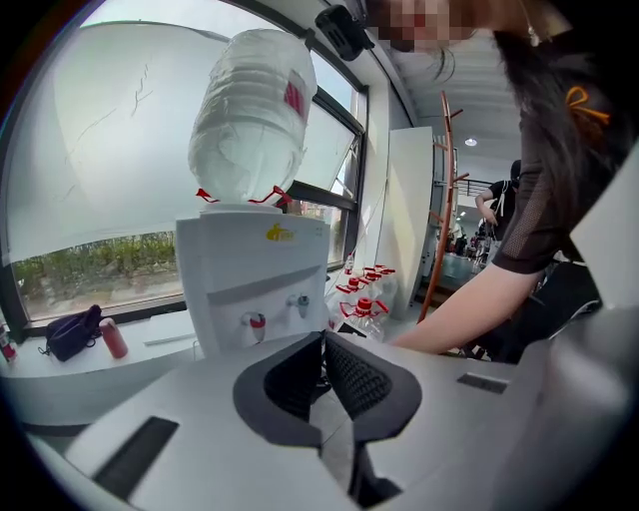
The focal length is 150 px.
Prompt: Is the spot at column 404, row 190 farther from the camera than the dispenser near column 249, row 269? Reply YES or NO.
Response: YES

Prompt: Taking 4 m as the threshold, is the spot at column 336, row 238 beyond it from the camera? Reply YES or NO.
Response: NO

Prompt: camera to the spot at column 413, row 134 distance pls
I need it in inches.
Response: 40.5

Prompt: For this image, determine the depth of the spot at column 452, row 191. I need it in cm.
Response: 56.2

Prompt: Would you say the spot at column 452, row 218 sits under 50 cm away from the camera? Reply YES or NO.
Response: NO

